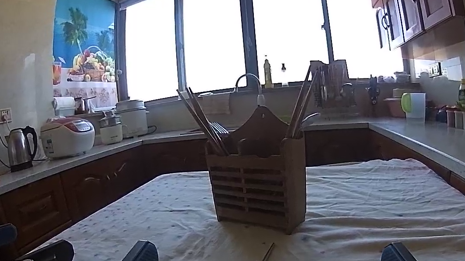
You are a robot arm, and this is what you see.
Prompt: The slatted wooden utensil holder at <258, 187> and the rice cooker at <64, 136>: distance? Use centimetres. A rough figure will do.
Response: 127 cm

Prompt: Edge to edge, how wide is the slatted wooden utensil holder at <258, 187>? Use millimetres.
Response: 154 mm

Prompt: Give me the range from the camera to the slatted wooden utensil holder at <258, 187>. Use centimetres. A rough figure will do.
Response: 39 cm

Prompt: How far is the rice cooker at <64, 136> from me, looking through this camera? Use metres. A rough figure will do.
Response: 1.10 m

